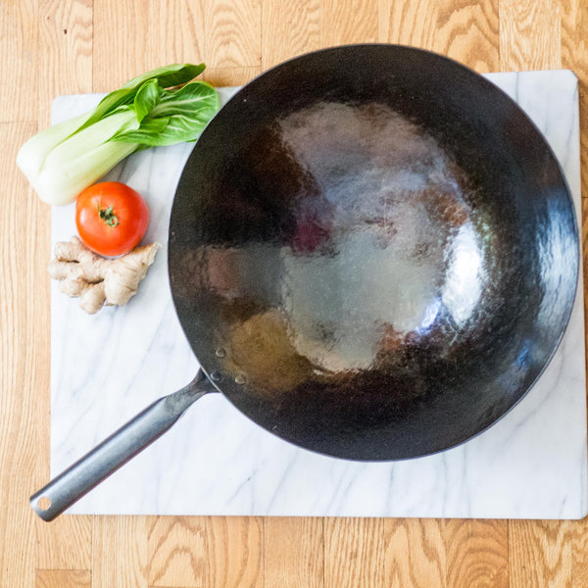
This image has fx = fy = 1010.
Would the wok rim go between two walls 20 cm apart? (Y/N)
N.
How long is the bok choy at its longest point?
About 18.8 cm, I think.
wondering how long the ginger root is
Maybe 9.0 cm.
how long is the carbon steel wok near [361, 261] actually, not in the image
It measures roughly 53.9 cm.
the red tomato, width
Something like 6.6 cm.
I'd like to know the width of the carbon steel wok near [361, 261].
35.9 cm, roughly.
